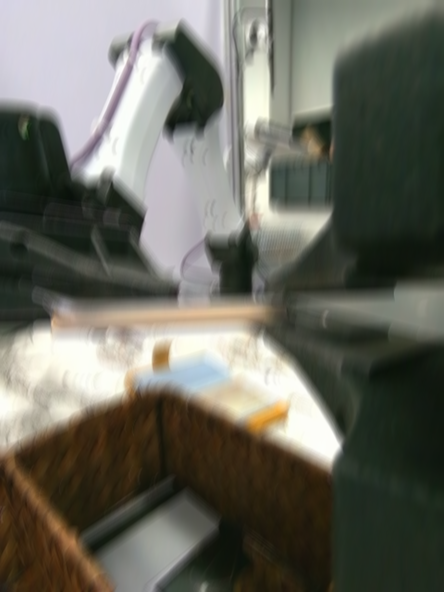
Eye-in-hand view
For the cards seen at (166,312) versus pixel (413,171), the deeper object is the cards seen at (166,312).
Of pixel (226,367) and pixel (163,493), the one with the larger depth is pixel (226,367).
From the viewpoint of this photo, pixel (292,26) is 123.8 inches away.
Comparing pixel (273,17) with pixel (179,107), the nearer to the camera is pixel (179,107).
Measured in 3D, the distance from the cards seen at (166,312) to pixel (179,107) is 16.3 inches.
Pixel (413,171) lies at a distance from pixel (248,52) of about 42.3 inches.
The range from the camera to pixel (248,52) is 36.0 inches.
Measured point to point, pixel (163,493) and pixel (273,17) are 41.1 inches apart.
